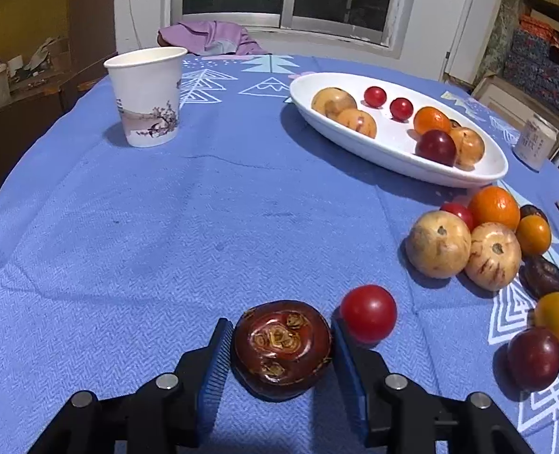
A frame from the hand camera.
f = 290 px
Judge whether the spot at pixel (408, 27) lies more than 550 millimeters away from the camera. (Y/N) Y
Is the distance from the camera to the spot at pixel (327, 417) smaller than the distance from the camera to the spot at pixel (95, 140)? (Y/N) Y
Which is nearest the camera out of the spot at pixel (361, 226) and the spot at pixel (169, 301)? spot at pixel (169, 301)
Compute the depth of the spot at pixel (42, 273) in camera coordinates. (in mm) 128
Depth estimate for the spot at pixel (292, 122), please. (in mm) 293
